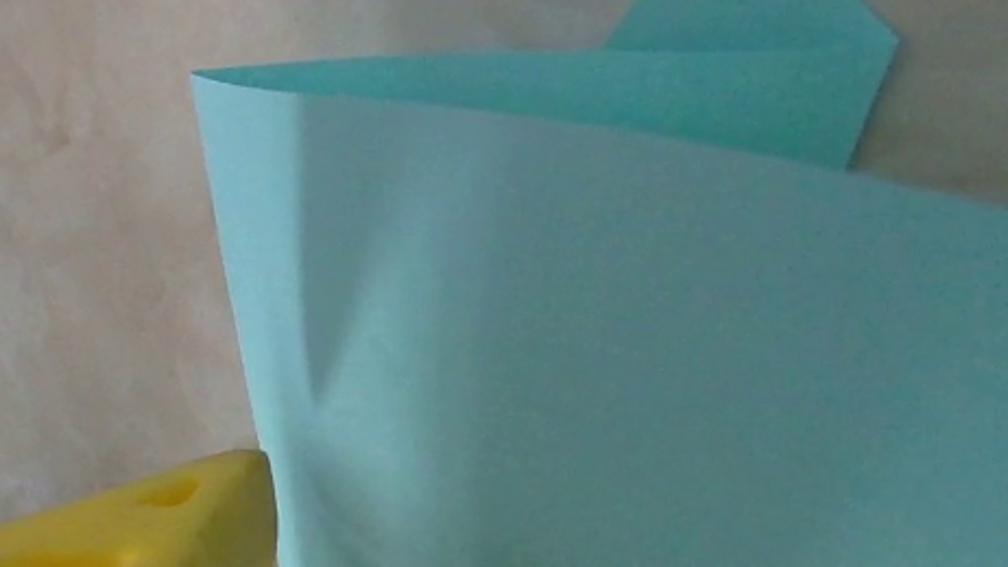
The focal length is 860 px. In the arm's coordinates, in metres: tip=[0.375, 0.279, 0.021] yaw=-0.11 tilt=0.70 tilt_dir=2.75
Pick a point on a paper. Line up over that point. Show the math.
Paper: at (633, 391)
Spot straight below the gripper: (496, 479)
Error right in the image ≈ 0.016 m
Error up in the image ≈ 0.017 m
Image right, in the arm's axes = (cos(yaw), sin(yaw)) = (cos(-0.11), sin(-0.11)) = (0.994, -0.110)
Image up, in the arm's axes = (-sin(yaw), cos(yaw)) = (0.110, 0.994)
Move = error right · image right + error up · image up = 0.016 · (0.994, -0.110) + 0.017 · (0.110, 0.994) = (0.018, 0.015) m
New position = tip + move = (0.375, 0.279) + (0.018, 0.015) = (0.393, 0.294) m
Distance to move = √(0.018² + 0.015²) = 0.023 m
Lined up already (within 0.02 m)? 0.023 ≥ 0.02, so no
